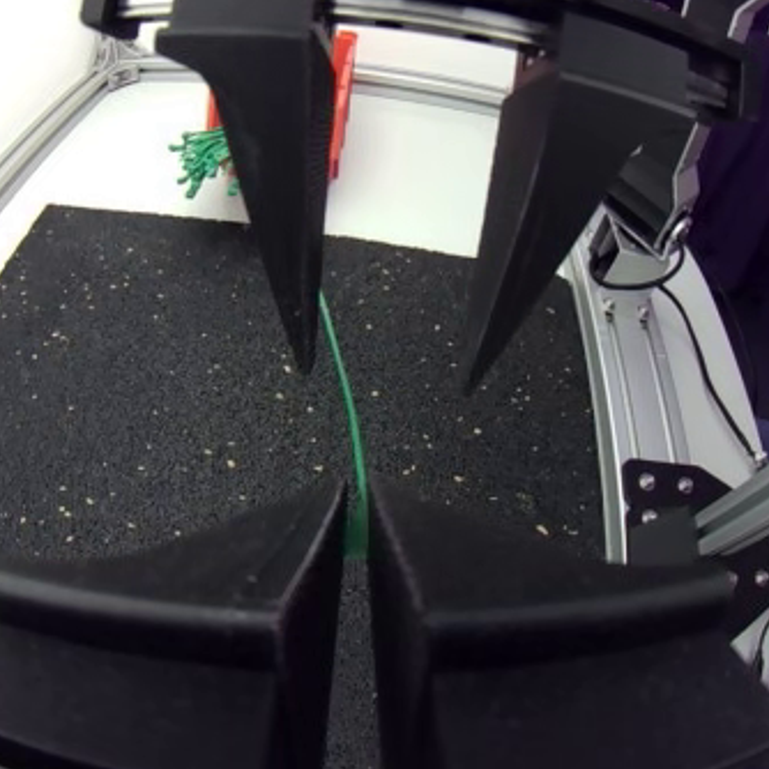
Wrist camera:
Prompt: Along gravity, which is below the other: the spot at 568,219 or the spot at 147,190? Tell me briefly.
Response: The spot at 147,190 is lower.

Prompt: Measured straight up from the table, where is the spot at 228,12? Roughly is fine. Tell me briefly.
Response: It's 33 centimeters up.

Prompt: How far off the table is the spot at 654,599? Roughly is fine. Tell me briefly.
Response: Its height is 32 centimeters.

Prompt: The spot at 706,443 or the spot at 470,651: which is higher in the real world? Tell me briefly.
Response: The spot at 470,651 is higher.

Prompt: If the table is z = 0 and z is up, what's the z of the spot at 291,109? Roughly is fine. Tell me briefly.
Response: Its height is 31 centimeters.

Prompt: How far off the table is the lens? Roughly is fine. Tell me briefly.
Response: The camera is at 36 centimeters.

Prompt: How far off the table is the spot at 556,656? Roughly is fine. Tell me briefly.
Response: Its height is 32 centimeters.

